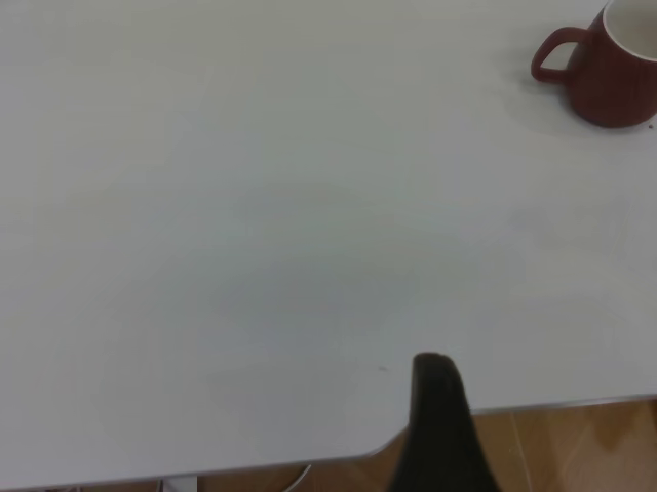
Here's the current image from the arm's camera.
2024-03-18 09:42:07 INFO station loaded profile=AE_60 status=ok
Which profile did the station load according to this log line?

AE_60

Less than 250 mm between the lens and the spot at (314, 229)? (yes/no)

no

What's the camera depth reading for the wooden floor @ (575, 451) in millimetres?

Roughly 1368 mm from the viewpoint.

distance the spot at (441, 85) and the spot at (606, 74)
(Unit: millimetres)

Estimated: 143 mm.

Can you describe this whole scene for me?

A mostly bare white tabletop fills the view, with a dark red mug, pale inside, partly cut off at the upper right. A blurry dark piece, likely part of the gripper, pokes up from the bottom edge. Below the table's edge, a shiny brown floor and a cable-like strand can be seen.

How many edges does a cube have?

Twelve

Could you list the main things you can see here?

A mug, a white tabletop, a dark gripper part and a brown floor

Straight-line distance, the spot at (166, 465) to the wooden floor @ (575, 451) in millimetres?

Just about 1151 mm.

